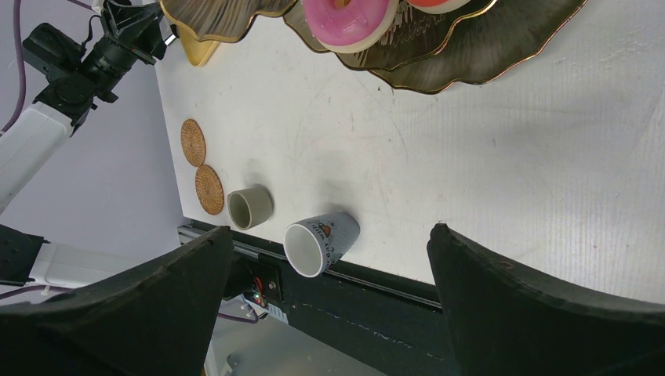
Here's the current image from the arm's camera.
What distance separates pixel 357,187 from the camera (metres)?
Maybe 0.446m.
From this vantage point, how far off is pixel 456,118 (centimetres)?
34.2cm, roughly.
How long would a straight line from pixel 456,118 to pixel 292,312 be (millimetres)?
Roughly 442mm in a straight line.
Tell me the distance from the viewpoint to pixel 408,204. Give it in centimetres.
Depth: 40.0cm.
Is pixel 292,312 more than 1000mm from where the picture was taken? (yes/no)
no
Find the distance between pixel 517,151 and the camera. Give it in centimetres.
Estimated at 31.3cm.
